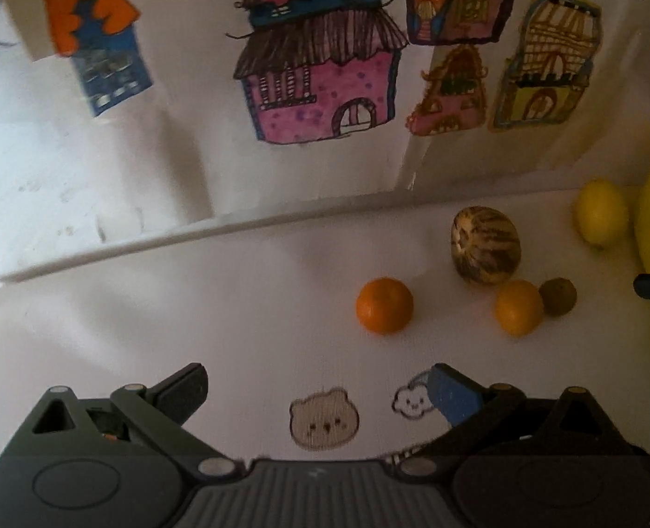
[request] What's the camera depth reading for the spot at pixel <305, 404>? Measure in millimetres.
[reply] 183 mm
[request] Tell me the distance between the camera and the spot at pixel <63, 117>. Measure in millimetres.
[reply] 130 mm
[request] What's the z-distance of the spot at pixel <27, 282> from the camera? Measure in millimetres.
[reply] 210 mm
[request] Tell me the distance between the camera and the spot at pixel <327, 418>. Measure in millimetres.
[reply] 179 mm
